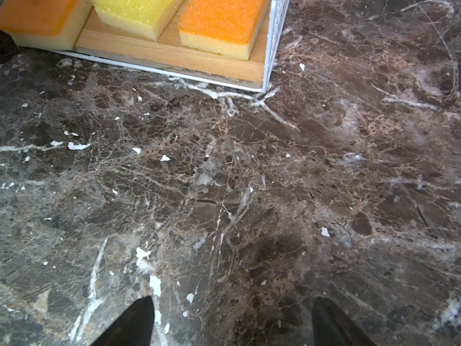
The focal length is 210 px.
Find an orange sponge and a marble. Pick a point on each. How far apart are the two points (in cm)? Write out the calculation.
Orange sponge: pixel (219, 23), depth ≈ 19.6 cm
Marble: pixel (115, 187), depth ≈ 18.7 cm
Offset across the image ≈ 17.0 cm
Depth offset = 19.6 − 18.7 = 0.9 cm
Straight-line distance = √(offset across the image² + depth offset²) = √(17.0² + 0.9²) = 17.0 cm
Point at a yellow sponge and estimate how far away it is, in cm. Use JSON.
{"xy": [140, 14], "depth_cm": 20.4}
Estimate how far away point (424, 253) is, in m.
0.16
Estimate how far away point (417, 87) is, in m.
0.21
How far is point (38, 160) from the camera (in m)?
0.20
